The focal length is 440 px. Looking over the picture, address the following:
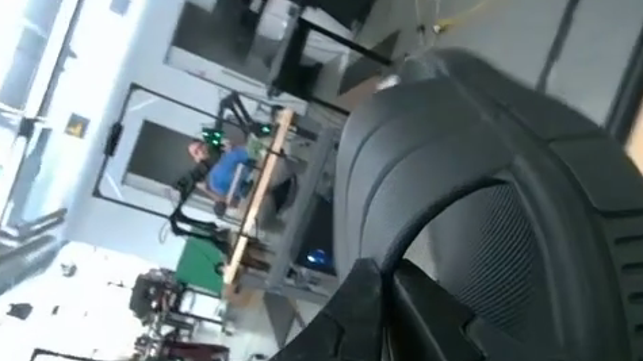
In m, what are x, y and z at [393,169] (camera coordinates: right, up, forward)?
(0.021, 0.003, 0.125)

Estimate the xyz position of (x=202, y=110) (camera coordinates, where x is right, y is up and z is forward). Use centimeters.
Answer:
(-127.5, 75.0, 484.1)

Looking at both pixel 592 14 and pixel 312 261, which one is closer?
pixel 592 14

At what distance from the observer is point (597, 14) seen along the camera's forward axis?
182.7 cm

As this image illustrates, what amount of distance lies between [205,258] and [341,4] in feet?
11.404

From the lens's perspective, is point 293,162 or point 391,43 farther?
point 391,43

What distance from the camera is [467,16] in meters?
2.974

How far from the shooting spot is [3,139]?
13.411 ft

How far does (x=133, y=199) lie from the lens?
4.789m

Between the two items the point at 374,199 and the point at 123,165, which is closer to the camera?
the point at 374,199

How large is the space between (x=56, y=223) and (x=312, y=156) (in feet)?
10.152

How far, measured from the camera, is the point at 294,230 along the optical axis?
3.167m

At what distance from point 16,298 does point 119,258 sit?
3.192 ft

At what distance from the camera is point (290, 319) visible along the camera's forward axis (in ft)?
13.045

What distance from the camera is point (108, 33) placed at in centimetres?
462.4

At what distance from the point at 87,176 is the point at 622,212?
524.1 cm

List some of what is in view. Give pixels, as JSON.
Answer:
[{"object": "held slide", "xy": [516, 218]}]

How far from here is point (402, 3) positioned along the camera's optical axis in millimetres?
4418
